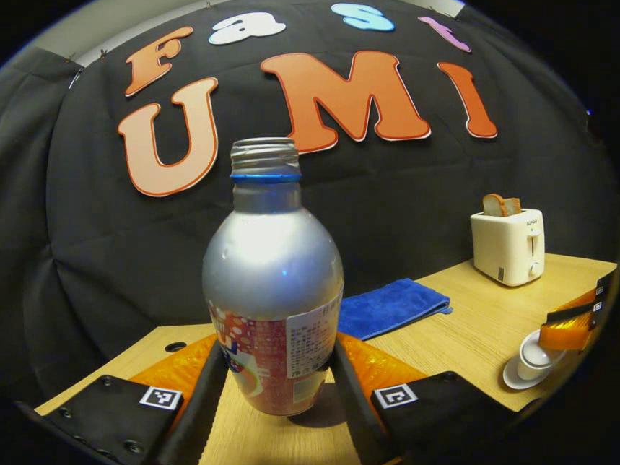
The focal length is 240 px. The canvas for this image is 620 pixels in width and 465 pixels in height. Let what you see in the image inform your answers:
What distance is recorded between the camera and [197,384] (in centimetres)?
7.0

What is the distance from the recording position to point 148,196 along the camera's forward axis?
1.378 ft

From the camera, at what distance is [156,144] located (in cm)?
40.3

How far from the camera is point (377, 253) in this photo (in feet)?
1.631

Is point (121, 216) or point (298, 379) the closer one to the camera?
point (298, 379)

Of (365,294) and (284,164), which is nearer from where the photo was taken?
(284,164)

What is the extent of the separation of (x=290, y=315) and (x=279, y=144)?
0.072 metres

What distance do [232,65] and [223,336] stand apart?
1.990 feet

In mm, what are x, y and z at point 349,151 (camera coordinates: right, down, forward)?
(87, -189, 451)

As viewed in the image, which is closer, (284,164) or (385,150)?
(284,164)

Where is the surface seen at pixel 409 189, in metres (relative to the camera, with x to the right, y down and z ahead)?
(0.228, -0.108, 0.481)

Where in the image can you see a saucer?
(510, 378)

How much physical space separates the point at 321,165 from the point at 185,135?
0.998ft

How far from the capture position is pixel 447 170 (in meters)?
0.488

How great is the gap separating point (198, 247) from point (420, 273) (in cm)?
53.6

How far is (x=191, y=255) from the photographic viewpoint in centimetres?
45.4

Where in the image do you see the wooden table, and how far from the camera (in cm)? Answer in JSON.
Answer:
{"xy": [463, 317], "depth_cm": 32.2}

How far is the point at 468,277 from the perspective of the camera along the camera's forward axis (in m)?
0.479

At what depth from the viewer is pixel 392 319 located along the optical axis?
0.362m
